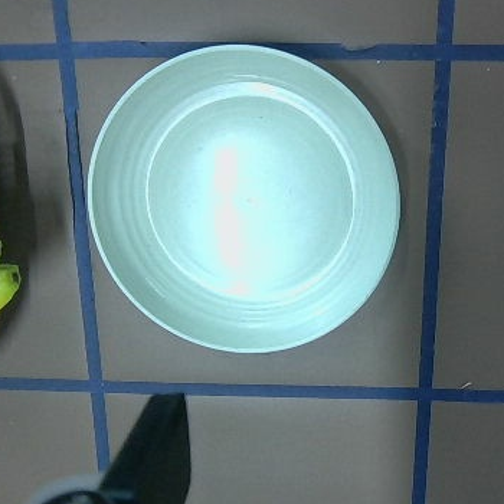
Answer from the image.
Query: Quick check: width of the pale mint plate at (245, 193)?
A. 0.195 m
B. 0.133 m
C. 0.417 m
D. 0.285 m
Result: A. 0.195 m
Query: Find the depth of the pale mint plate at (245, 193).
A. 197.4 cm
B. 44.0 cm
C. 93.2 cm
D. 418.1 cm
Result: B. 44.0 cm
